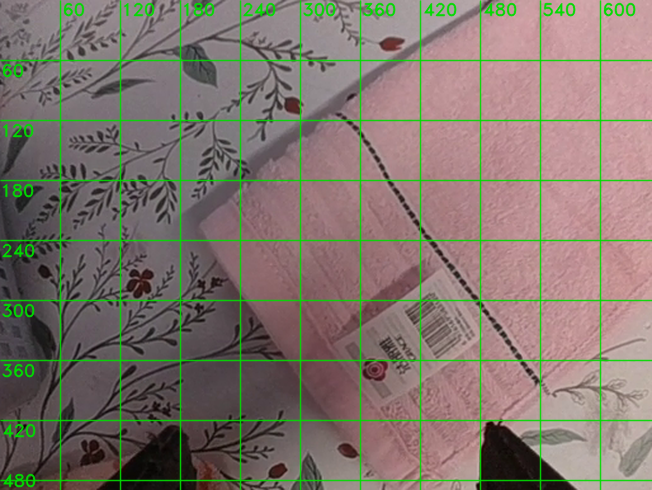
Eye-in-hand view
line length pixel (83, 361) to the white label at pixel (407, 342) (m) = 0.152
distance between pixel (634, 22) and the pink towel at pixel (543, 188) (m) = 0.127
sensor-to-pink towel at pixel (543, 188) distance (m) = 0.169
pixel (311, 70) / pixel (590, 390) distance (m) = 0.191
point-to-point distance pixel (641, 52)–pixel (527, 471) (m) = 0.221
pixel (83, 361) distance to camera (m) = 0.183
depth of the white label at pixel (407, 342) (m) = 0.156
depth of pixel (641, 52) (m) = 0.173
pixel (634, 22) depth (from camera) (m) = 0.176
